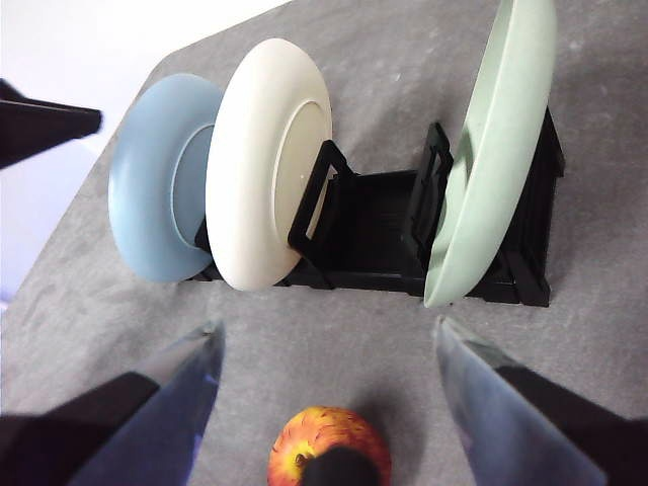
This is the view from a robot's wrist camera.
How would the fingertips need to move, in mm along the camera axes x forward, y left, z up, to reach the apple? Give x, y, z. (153, 9, -84)
